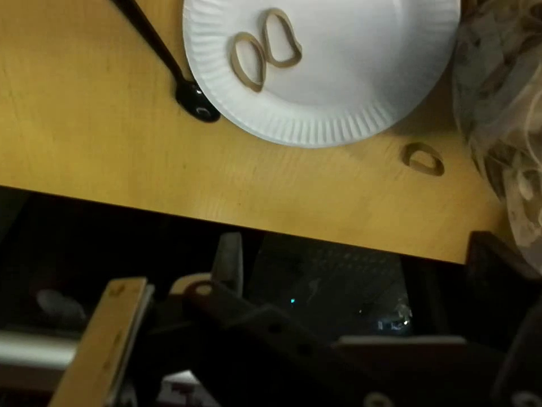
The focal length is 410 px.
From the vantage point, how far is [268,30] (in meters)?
0.353

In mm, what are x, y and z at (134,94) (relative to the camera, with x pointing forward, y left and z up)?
(410, 133, 107)

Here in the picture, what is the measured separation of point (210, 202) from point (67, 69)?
0.215 m

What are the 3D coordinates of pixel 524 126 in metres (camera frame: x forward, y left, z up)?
(0.246, -0.153, 0.046)

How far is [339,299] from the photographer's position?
200.8 cm

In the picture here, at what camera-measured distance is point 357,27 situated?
34.6 cm

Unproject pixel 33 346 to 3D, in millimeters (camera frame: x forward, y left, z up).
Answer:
(501, 283, -171)

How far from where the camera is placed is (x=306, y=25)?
0.348 meters

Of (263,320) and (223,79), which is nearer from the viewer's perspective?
(263,320)

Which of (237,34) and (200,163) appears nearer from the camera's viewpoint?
(237,34)

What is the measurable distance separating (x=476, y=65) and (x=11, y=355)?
56.3cm

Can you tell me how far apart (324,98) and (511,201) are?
19.3 cm

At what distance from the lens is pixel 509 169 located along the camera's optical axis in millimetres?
269

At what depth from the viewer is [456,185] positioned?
1.594 feet

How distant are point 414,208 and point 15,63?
0.459m

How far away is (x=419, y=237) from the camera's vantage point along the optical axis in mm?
563

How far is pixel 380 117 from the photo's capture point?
0.404m

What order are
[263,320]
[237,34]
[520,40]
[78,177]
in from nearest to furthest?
[263,320]
[520,40]
[237,34]
[78,177]

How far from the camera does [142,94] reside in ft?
1.343

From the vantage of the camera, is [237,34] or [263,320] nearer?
[263,320]

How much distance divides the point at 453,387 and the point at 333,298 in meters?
1.998

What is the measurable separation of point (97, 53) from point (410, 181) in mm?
355

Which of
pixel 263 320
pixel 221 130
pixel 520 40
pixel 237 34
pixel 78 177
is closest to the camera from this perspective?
pixel 263 320
